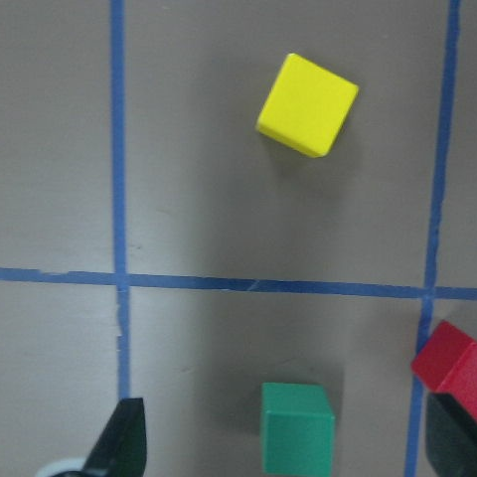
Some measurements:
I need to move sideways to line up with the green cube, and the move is 2.6 centimeters right.
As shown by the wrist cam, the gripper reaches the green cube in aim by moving down.
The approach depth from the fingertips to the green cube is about 17.5 centimeters.
